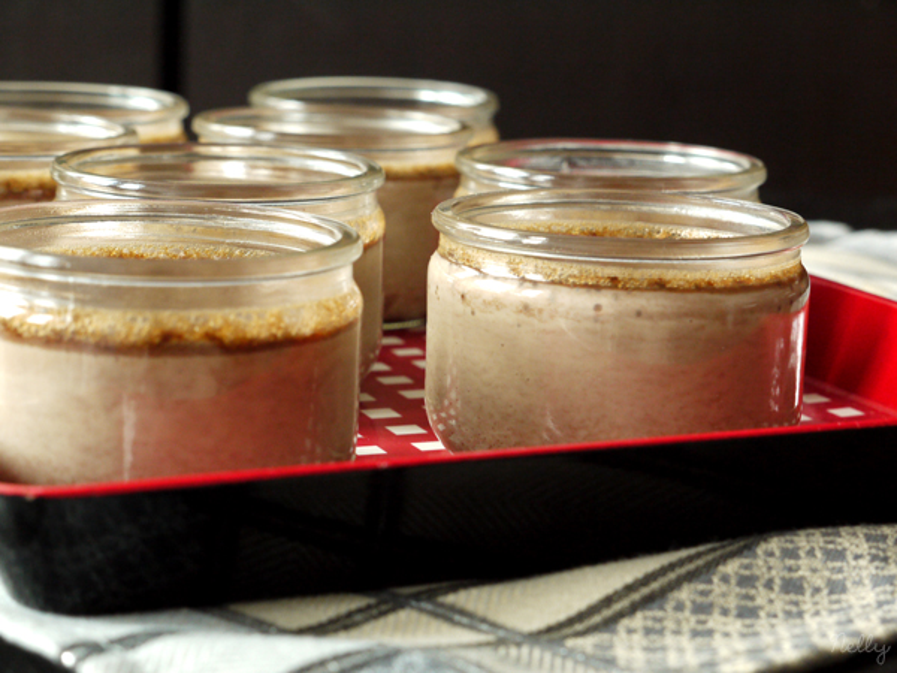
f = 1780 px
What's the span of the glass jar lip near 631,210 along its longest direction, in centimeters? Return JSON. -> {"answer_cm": 7.6}
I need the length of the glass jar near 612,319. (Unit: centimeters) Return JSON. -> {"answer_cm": 7.3}
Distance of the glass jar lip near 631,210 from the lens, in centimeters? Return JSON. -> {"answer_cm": 38.4}
